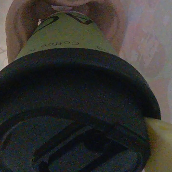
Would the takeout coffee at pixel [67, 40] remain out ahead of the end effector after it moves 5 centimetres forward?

no

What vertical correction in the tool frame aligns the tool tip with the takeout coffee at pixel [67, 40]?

Target offset 4 centimetres up.

